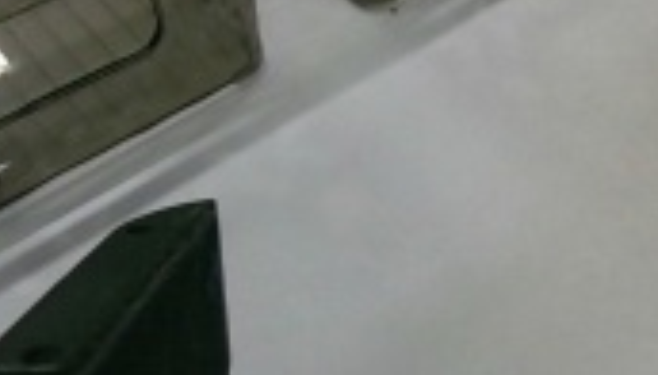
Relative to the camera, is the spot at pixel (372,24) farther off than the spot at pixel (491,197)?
Yes
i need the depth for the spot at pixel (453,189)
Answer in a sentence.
I'd estimate 9.9 inches.
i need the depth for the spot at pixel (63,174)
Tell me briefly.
Around 10.2 inches.
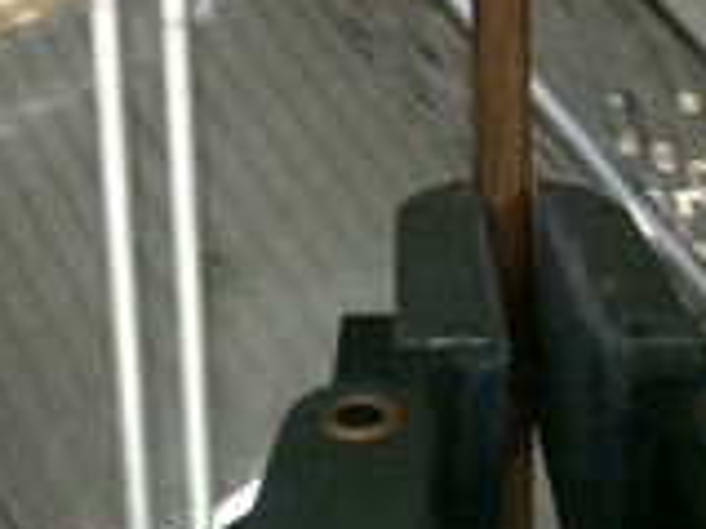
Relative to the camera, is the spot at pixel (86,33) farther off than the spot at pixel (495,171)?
Yes
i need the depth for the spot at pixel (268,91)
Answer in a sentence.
I'd estimate 11.7 inches.
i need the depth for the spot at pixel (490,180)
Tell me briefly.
Around 3.5 inches.
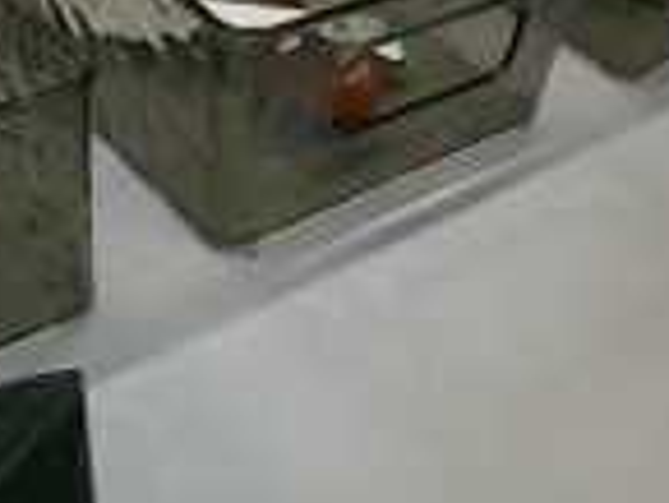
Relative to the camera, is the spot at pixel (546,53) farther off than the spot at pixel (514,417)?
Yes
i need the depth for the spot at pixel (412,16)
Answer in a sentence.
I'd estimate 11.6 inches.
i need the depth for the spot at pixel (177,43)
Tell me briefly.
Around 11.0 inches.
